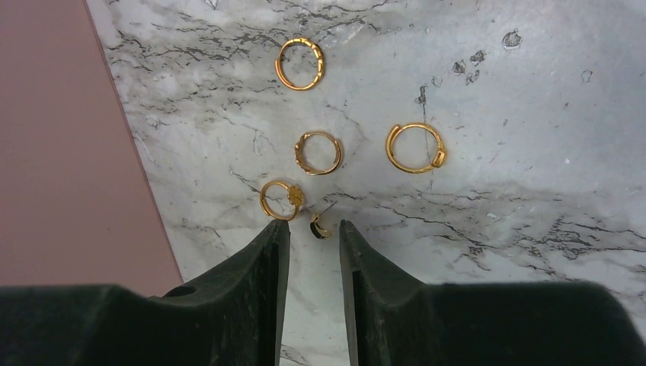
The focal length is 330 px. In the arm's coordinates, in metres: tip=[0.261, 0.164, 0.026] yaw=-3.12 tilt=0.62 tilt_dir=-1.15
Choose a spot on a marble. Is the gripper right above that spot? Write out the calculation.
Marble: pixel (526, 213)
Spot straight below the gripper: (321, 215)
Gap right in the image ≈ 0.088 m
Gap up in the image ≈ 0.010 m
Image right, in the arm's axes = (cos(yaw), sin(yaw)) = (cos(-3.12), sin(-3.12)) = (-1.000, -0.022)
Image up, in the arm's axes = (-sin(yaw), cos(yaw)) = (0.022, -1.000)
Move = gap right × image right + gap up × image up = 0.088 × (-1.000, -0.022) + 0.010 × (0.022, -1.000) = (-0.088, -0.012) m
Goal = tip + move = (0.261, 0.164) + (-0.088, -0.012) = (0.173, 0.152) m
Distance to move = √((-0.088)² + (-0.012)²) = 0.089 m
Lined up (within 0.02 m)? 0.089 ≥ 0.02, so no
